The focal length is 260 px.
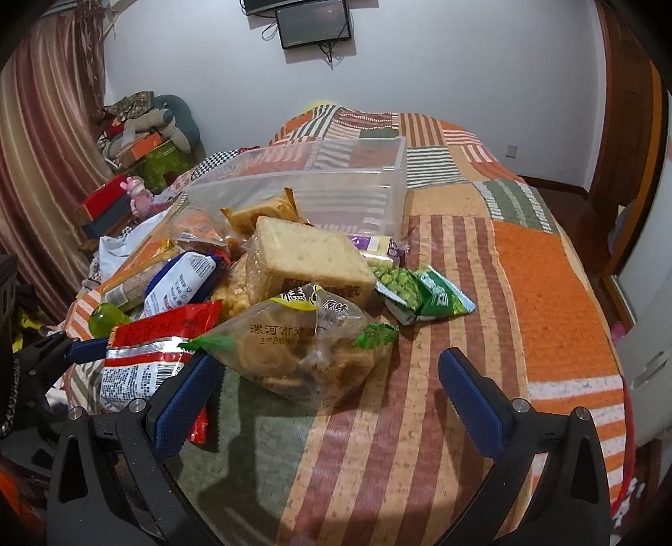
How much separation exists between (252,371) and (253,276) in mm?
62

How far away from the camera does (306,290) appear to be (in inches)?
4.64

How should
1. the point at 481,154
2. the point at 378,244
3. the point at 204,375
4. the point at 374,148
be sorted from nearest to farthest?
the point at 204,375
the point at 378,244
the point at 374,148
the point at 481,154

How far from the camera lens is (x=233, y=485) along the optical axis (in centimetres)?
9.7

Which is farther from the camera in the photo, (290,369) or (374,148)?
(374,148)

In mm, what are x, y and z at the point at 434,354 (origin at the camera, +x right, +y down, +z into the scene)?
(63, 45, 141)

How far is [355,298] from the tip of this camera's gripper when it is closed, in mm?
42

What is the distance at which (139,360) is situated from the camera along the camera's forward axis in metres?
0.12

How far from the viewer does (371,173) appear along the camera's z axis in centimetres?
19.7

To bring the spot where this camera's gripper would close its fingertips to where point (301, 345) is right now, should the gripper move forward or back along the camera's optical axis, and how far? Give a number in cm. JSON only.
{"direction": "back", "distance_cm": 1.9}

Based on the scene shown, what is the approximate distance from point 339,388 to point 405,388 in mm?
37

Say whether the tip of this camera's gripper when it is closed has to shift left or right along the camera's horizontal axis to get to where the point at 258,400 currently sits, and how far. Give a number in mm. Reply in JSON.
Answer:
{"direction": "left", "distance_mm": 41}

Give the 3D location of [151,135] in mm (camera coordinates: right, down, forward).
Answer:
(-1137, -921, 1185)

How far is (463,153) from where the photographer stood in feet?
1.61

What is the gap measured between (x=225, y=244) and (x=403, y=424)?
0.590ft

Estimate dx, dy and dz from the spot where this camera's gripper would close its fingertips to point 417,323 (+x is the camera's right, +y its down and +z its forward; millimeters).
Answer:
(58, -7, 35)

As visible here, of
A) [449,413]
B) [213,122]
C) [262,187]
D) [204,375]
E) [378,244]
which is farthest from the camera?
[213,122]

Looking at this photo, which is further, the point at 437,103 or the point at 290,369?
the point at 437,103

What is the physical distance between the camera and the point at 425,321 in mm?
164

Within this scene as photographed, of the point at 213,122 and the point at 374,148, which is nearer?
the point at 374,148

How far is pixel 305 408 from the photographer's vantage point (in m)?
0.13

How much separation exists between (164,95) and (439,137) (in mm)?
1863

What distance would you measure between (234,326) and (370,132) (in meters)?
0.68

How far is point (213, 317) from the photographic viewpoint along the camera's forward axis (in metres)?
0.15

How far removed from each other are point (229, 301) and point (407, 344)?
118 mm

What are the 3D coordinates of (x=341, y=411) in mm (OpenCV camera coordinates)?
(6, 68, 122)

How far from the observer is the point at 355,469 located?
99 millimetres
